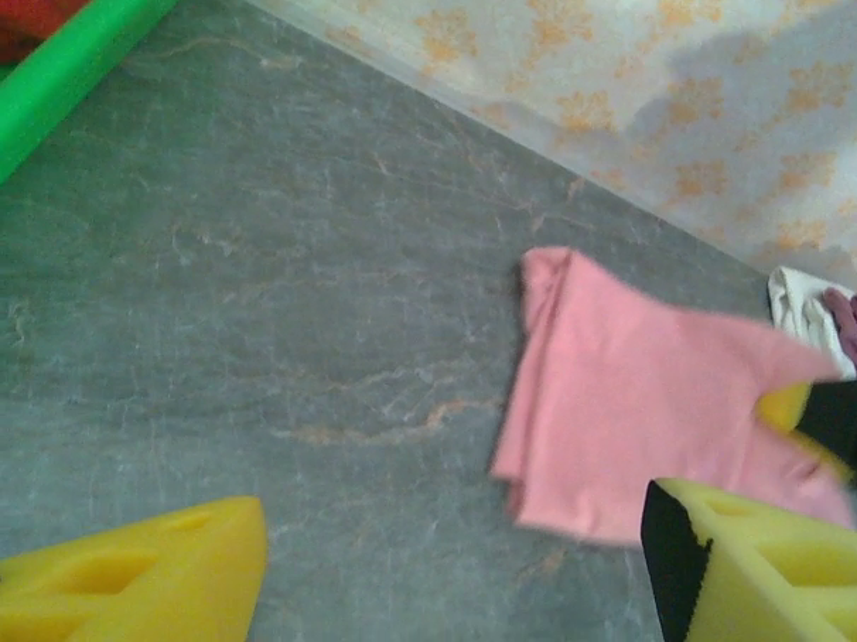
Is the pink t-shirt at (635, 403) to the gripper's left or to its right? Right!
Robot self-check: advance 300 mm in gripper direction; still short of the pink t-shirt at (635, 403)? no
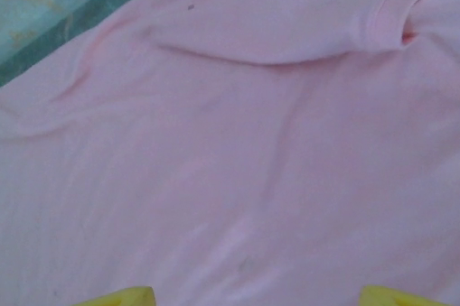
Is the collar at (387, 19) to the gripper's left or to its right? Right!
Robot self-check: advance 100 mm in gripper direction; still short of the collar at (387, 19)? yes
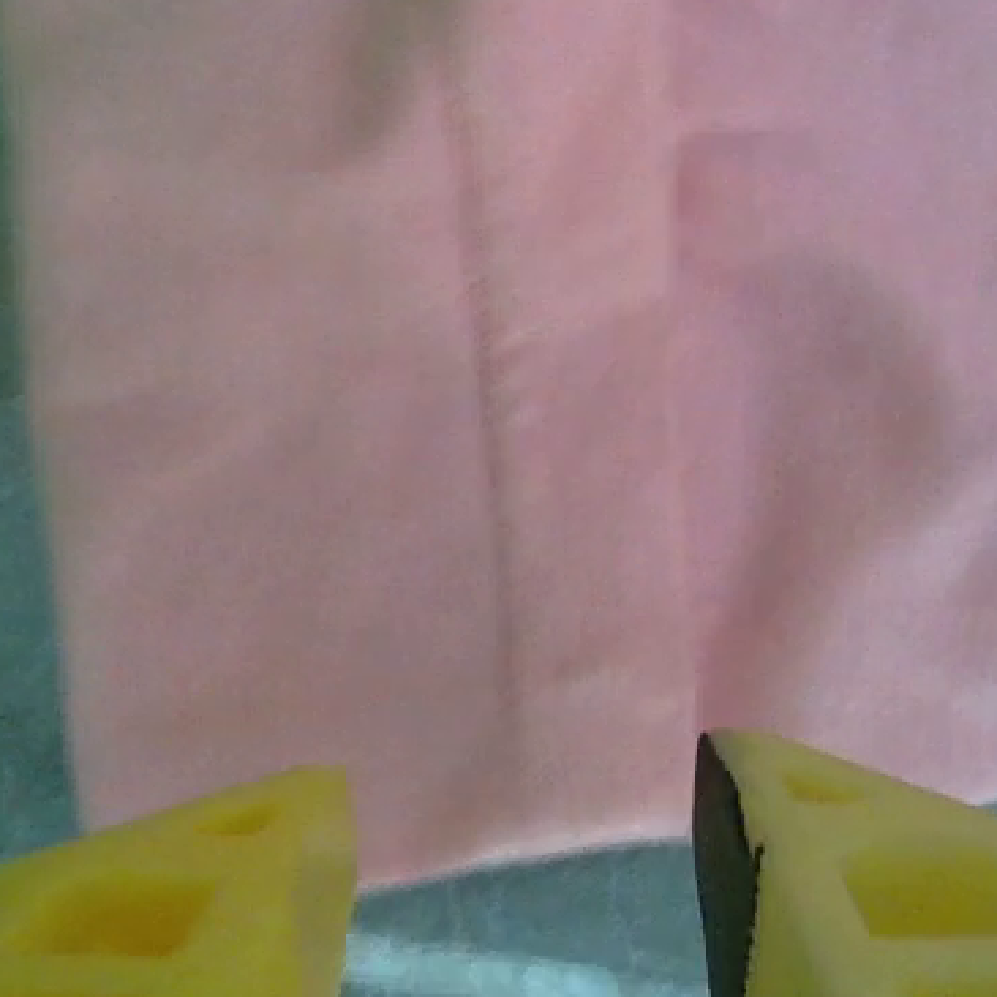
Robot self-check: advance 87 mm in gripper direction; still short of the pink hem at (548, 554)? no
